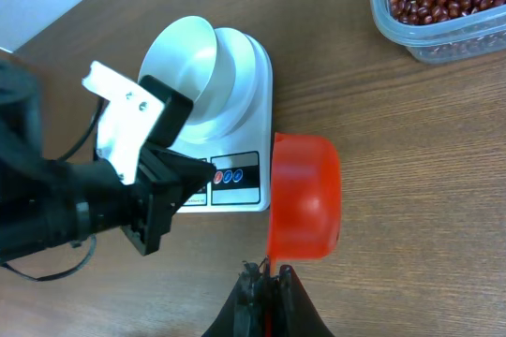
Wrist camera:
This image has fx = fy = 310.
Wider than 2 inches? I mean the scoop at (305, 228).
no

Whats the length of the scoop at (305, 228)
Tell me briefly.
The longest measurement of the scoop at (305, 228) is around 1.7 inches.

